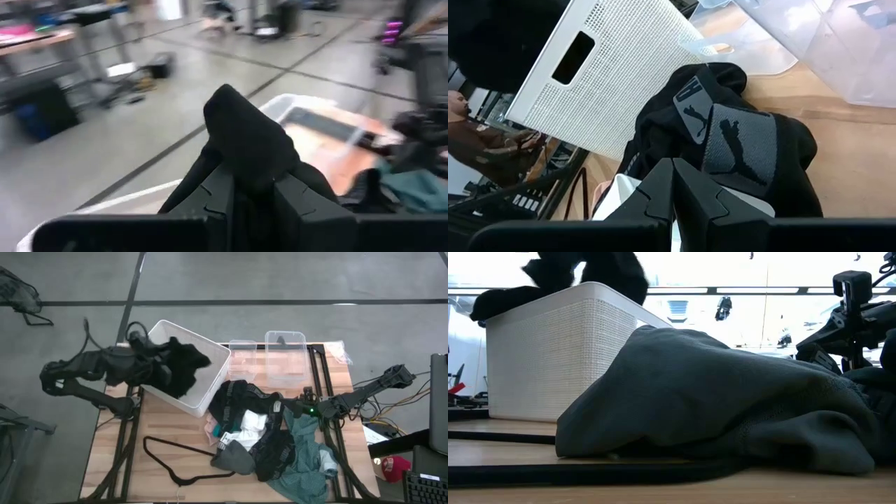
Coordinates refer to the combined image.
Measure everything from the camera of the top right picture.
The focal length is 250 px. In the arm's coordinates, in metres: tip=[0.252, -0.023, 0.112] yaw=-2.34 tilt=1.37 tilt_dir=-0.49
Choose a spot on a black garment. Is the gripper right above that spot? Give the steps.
Black garment: at (730, 138)
Going straight down, the gripper lands at: (825, 248)
Gap right in the image ≈ 0.024 m (measured in the arm's xy plane; from this camera angle, the point appears left of the landing spot)
Gap up in the image ≈ 0.010 m
Image right, in the arm's axes = (cos(yaw), sin(yaw)) = (cos(-2.34), sin(-2.34)) = (-0.696, -0.718)
Image up, in the arm's axes = (-sin(yaw), cos(yaw)) = (0.718, -0.696)
Move = gap right × image right + gap up × image up = 0.024 × (-0.696, -0.718) + 0.010 × (0.718, -0.696) = (-0.010, -0.024) m
Goal = tip + move = (0.252, -0.023) + (-0.010, -0.024) = (0.242, -0.047) m
Distance to move = √((-0.010)² + (-0.024)²) = 0.026 m
Lined up (within 0.02 m)? 0.026 ≥ 0.02, so no
